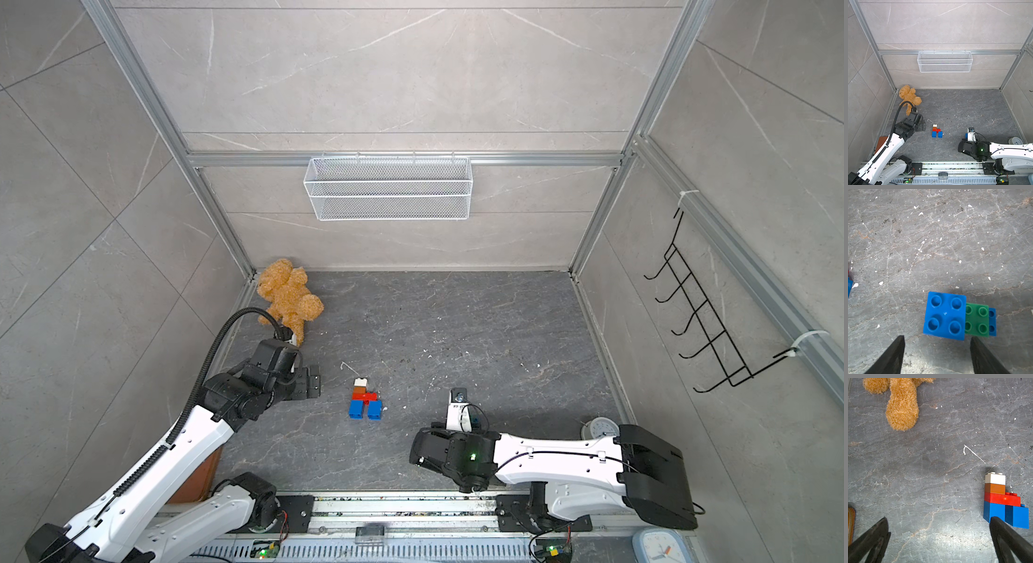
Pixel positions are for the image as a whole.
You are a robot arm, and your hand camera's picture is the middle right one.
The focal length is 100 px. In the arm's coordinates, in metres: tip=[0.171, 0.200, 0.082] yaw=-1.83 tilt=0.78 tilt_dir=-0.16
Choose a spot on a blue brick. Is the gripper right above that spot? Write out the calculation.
Blue brick: at (945, 315)
Going straight down, the gripper lands at: (943, 331)
Error right in the image ≈ 0.006 m
Error up in the image ≈ 0.020 m
Image right, in the arm's axes = (cos(yaw), sin(yaw)) = (cos(-1.83), sin(-1.83)) = (-0.256, -0.967)
Image up, in the arm's axes = (-sin(yaw), cos(yaw)) = (0.967, -0.256)
Move = error right × image right + error up × image up = 0.006 × (-0.256, -0.967) + 0.020 × (0.967, -0.256) = (0.018, -0.011) m
New position = tip + move = (0.171, 0.200) + (0.018, -0.011) = (0.189, 0.189) m
Distance to move = √(0.018² + (-0.011)²) = 0.021 m
Lined up (within 0.02 m)? 0.021 ≥ 0.02, so no
